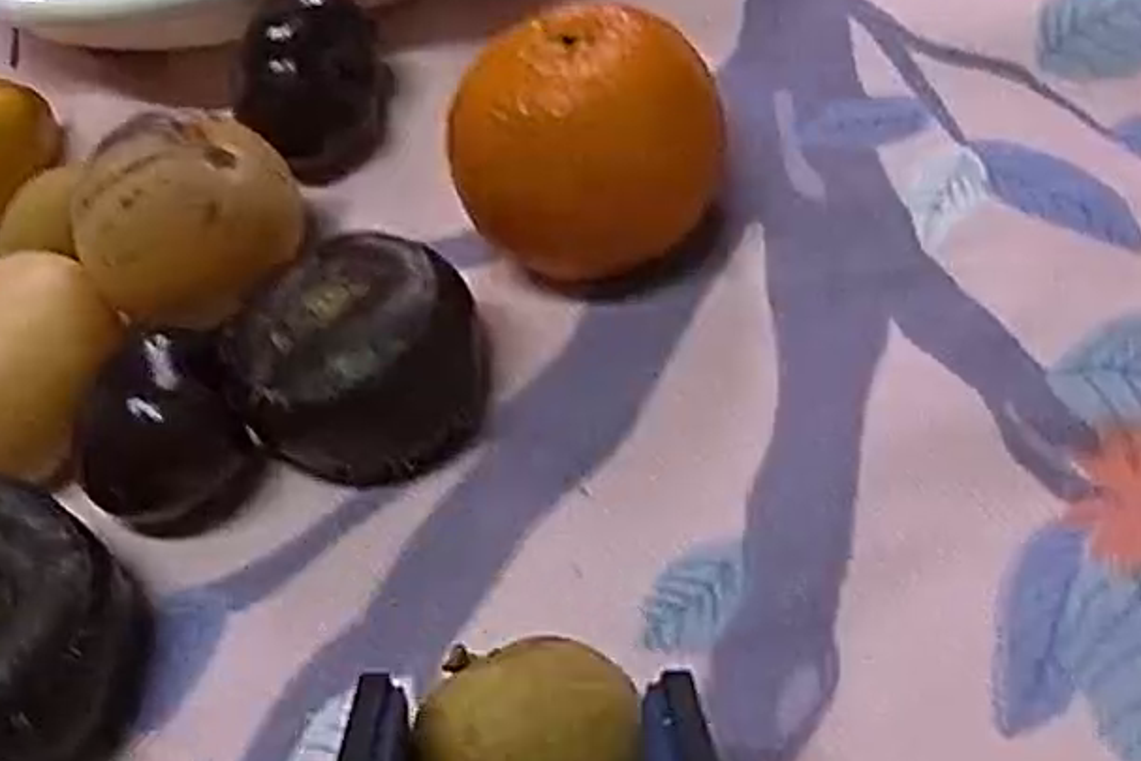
Treating the picture as a map oriented with south at the top, which is further south: the flattened dark purple fruit at (356, 357) or the tan striped melon-like fruit at (187, 220)? Return JSON.
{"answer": "the tan striped melon-like fruit"}

Does the tan striped melon-like fruit at (187, 220) appear somewhere other than right of the photo's centre? Return JSON.
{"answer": "yes"}

Imagine a barrier running down the left edge of the frame. Which would be nearer to it sideways, the glossy near-black plum or the small yellow-green fruit at (531, 756)? Return JSON.
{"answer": "the glossy near-black plum"}

To line the flattened dark purple fruit at (356, 357) up horizontally with the glossy near-black plum in the image, which way should it slide, left or right? Return JSON.
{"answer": "left"}

If the arm must grab whichever item is horizontally nearer the right edge of the image, which does it take, the pebbly-skinned orange at (587, 141) or the smooth pale tan round fruit at (8, 361)? Return JSON.
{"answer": "the pebbly-skinned orange"}

Is this statement false or true: the smooth pale tan round fruit at (8, 361) is not to the right of the tan striped melon-like fruit at (187, 220)? Return JSON.
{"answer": "true"}

